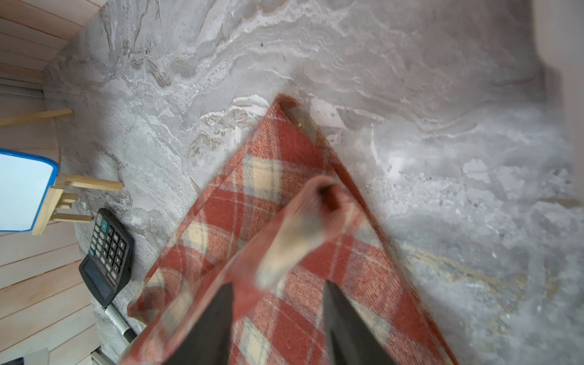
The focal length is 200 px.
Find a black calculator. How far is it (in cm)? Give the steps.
Pixel: (106, 252)
Endpoints: (96, 299), (120, 222)
Size in pixels = sqrt((120 - 96)**2 + (299 - 222)**2) = 81 px
Real size ~ 15.3 cm
Depth = focal length * real size / size in pixels = 200 * 15.3 / 81 = 37.8 cm
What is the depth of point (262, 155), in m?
0.188
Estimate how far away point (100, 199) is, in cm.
43.2
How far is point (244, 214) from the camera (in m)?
0.213
